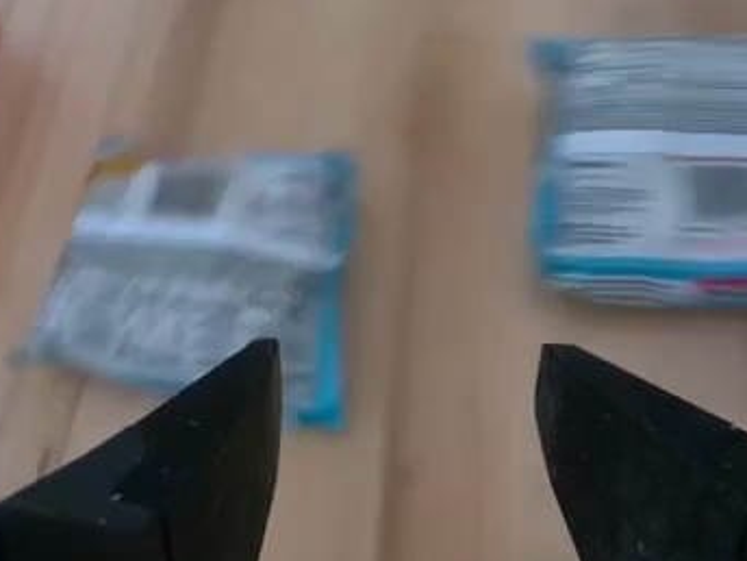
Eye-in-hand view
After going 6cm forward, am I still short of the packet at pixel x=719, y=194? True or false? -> True.
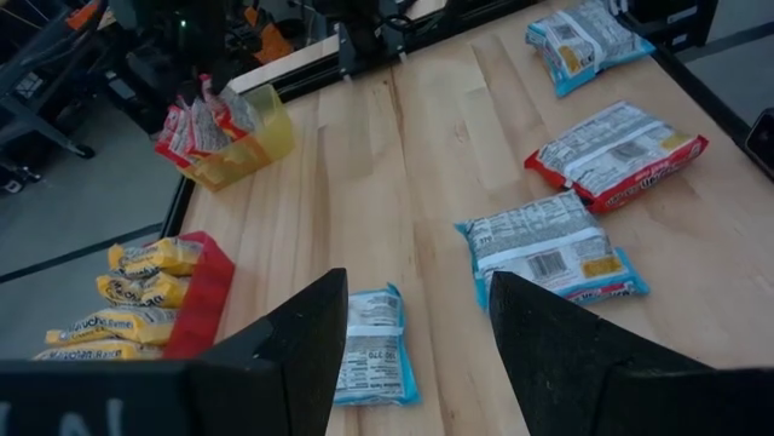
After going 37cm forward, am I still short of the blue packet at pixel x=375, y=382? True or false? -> False.
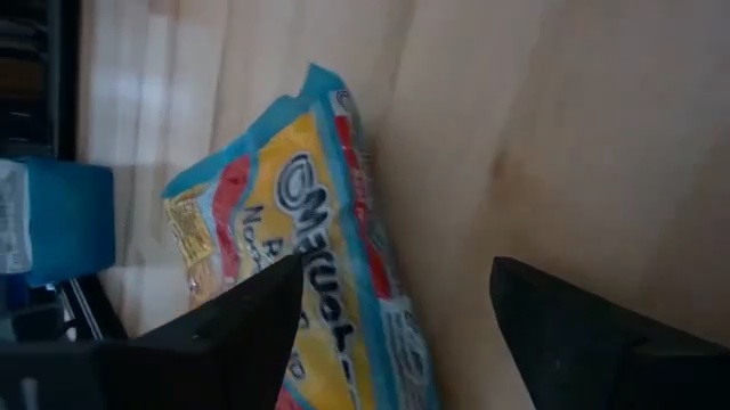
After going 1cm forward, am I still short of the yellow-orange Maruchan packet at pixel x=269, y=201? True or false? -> True.
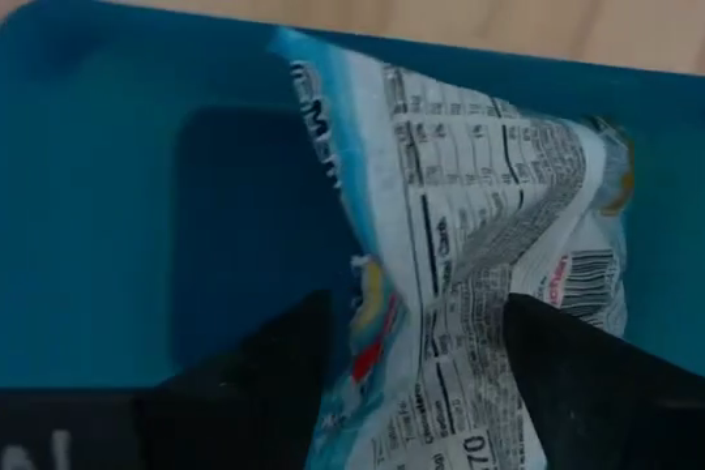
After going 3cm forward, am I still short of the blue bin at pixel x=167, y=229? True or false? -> True.
